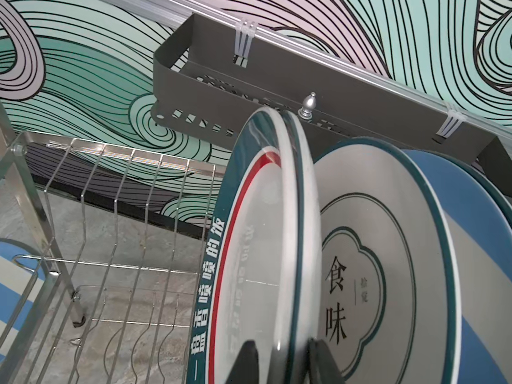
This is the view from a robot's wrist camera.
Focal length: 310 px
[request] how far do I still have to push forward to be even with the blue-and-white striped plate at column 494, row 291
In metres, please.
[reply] 0.041
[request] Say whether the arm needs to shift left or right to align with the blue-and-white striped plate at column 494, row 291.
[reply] right
